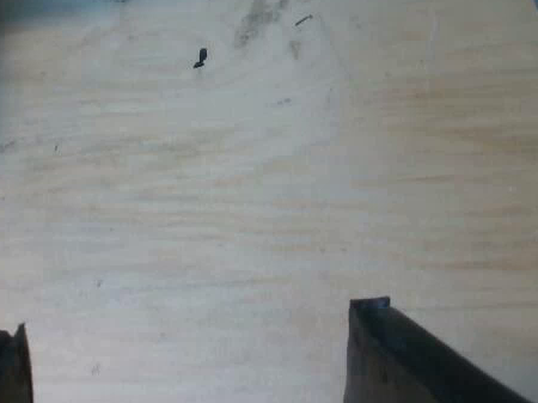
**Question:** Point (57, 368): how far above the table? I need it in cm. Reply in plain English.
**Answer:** Point (57, 368) is 0.0 centimeters above the table.

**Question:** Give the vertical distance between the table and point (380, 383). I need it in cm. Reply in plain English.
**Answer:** Measured up from the table, point (380, 383) is at 17.6 centimeters.

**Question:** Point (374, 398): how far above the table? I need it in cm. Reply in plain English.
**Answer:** Relative to the table, the height of point (374, 398) is 17.2 centimeters.

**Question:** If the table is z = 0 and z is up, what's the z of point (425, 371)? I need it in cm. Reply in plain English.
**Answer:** Measured up from the table, point (425, 371) is at 18.8 centimeters.

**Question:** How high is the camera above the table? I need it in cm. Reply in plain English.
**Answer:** The lens's height over the table is 28.1 centimeters.

